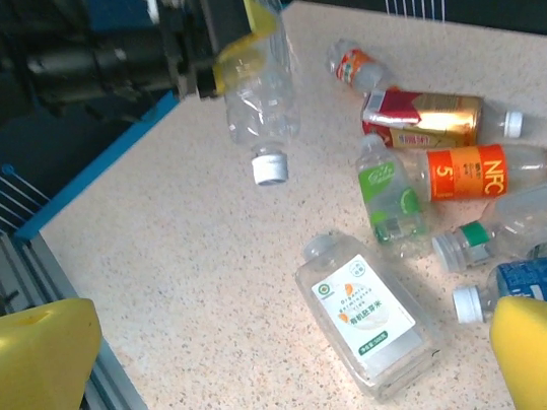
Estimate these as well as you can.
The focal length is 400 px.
The physical length of the flat white-labelled bottle at pixel (368, 314) comes to roughly sixteen centimetres.
The flat white-labelled bottle at pixel (368, 314) is approximately nine centimetres in width.
Between the flat white-labelled bottle at pixel (368, 314) and the green-labelled bottle at pixel (388, 193), the one that comes first in depth is the flat white-labelled bottle.
The orange NFC bottle at pixel (483, 173) and the blue-labelled bottle at pixel (529, 278) differ in depth, and the closer of them is the blue-labelled bottle.
The vector from the green-labelled bottle at pixel (388, 193) to the flat white-labelled bottle at pixel (368, 314) has a length of thirteen centimetres.
